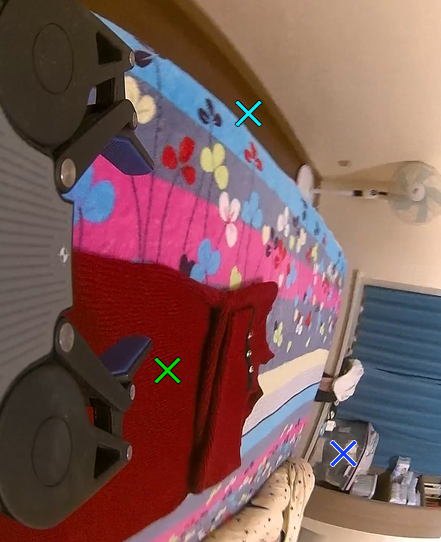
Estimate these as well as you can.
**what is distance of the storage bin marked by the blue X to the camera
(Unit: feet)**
6.0 feet.

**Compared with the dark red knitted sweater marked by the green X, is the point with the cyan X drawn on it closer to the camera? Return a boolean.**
False

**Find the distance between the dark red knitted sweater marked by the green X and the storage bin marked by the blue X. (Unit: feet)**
7.6 feet.

